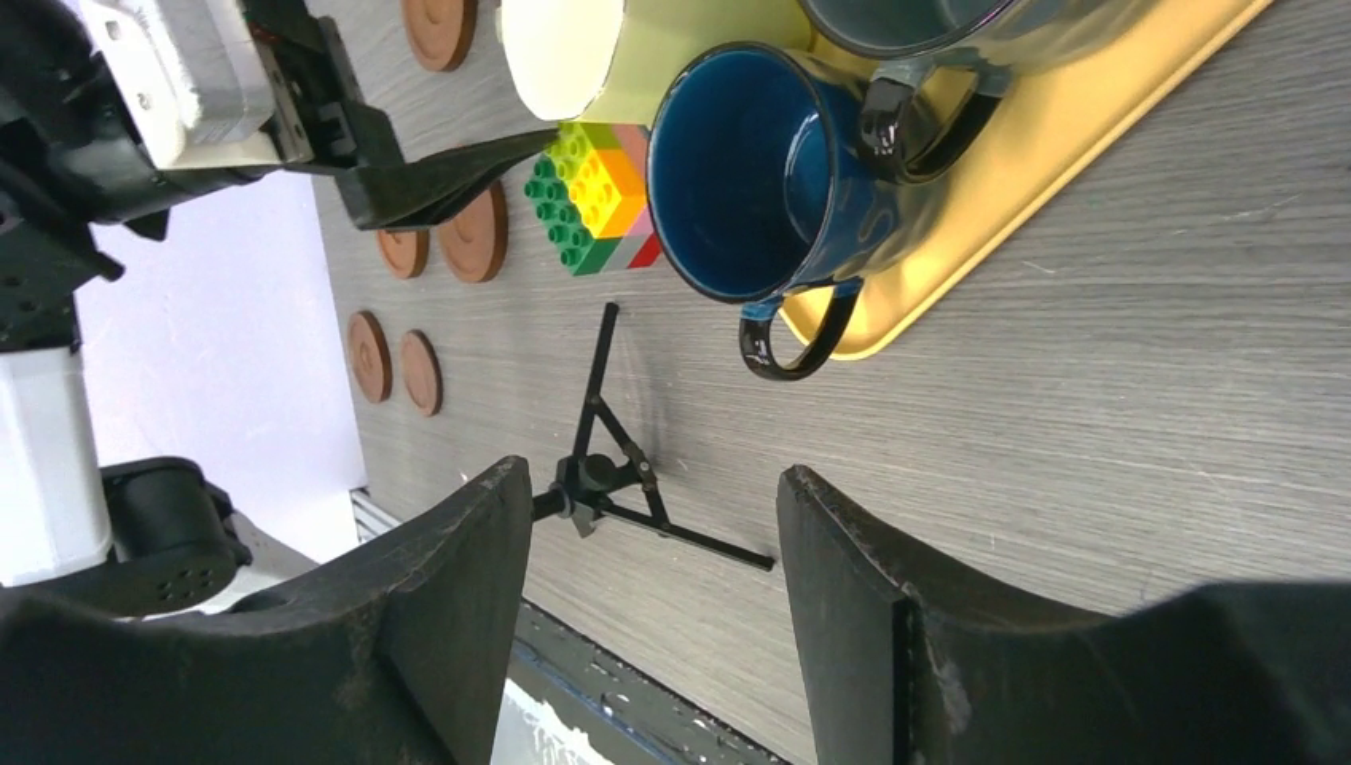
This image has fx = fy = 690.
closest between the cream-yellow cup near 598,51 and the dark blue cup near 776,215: the cream-yellow cup
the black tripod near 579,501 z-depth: 0.404 m
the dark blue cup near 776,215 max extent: 0.122 m
